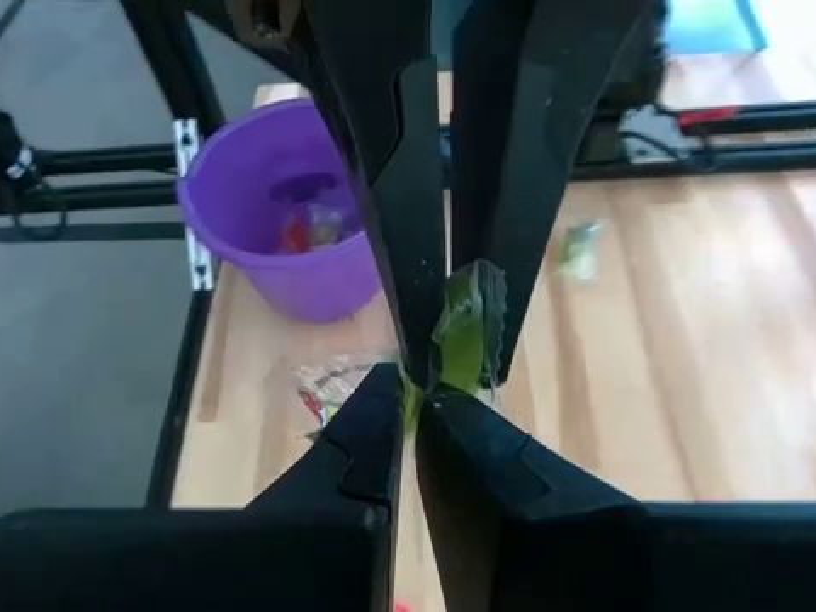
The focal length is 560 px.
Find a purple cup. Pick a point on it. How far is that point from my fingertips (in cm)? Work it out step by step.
Where the fingertips would meet: pixel (418, 398), depth ~ 10.9 cm
Purple cup: pixel (269, 169), depth ~ 47.0 cm
Ahead = object depth - fingertip depth = 47.0 - 10.9 = 36.1 cm
Right of the fingertips ~ -9.1 cm
Down from the fingertips ~ -13.2 cm
Distance = sqrt(ahead**2 + right**2 + down**2) = sqrt(36.1**2 + (-9.1)**2 + (-13.2)**2) = 39.5 cm
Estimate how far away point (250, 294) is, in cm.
50.6
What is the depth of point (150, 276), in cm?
159.5
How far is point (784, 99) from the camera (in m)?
0.56
